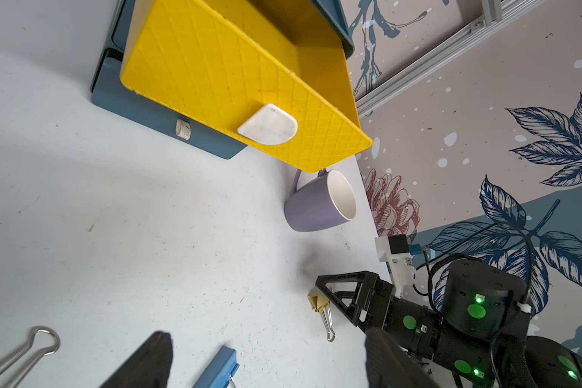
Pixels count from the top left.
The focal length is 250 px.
> From the jaws, how far left or right is the blue clip @ [210, 387]?
Left by 5.9 centimetres.
> 5 centimetres forward along the gripper axis — would that still leave it short of the blue clip @ [210, 387]? Reply YES or NO.
YES.
